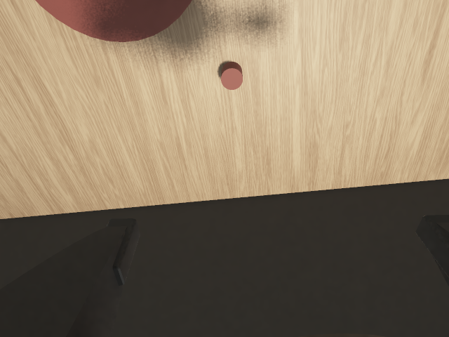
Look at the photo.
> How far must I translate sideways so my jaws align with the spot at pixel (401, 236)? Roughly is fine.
Right by 9 inches
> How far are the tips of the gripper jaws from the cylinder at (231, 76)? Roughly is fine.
11 inches
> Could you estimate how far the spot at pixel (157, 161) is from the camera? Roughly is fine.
18 inches
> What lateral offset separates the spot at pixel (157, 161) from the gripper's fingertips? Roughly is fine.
Left by 5 inches
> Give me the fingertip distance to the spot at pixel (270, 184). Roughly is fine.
15 inches
